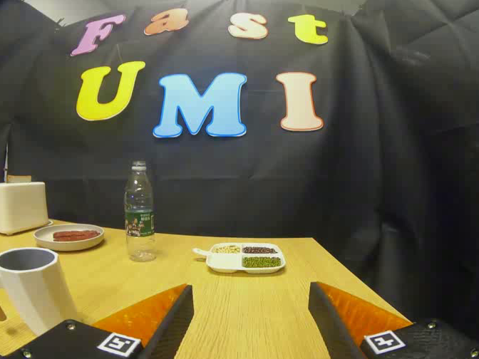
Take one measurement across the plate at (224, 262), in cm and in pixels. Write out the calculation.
Physical size ≈ 15.3 cm
Edge pixels: (206, 258), (284, 258)
Size in pixels = 284 − 206 = 78 px
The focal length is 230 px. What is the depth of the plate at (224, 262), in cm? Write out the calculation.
Depth = focal length × physical size ÷ size in pixels = 230 × 15.3 ÷ 78 = 45.1 cm
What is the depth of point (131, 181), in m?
0.421
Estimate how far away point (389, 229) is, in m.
0.735
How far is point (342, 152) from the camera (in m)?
0.804
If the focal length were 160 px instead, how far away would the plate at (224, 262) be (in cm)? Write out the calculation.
Depth = focal length × physical size ÷ size in pixels = 160 × 15.3 ÷ 78 = 31.4 cm
